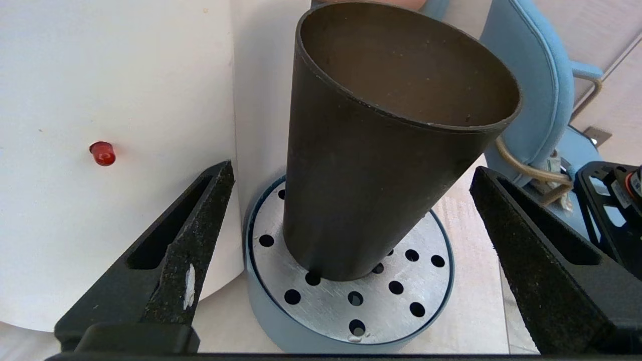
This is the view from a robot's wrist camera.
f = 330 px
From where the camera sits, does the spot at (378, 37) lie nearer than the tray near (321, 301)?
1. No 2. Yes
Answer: 2.
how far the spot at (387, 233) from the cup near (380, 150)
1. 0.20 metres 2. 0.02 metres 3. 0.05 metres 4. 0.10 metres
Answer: 3.
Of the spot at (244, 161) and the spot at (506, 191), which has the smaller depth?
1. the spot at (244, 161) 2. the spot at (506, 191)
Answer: 2.
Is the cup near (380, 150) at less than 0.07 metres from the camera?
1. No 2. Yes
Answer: 1.
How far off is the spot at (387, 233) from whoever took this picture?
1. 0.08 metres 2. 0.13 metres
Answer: 2.
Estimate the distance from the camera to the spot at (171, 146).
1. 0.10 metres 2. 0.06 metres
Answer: 1.
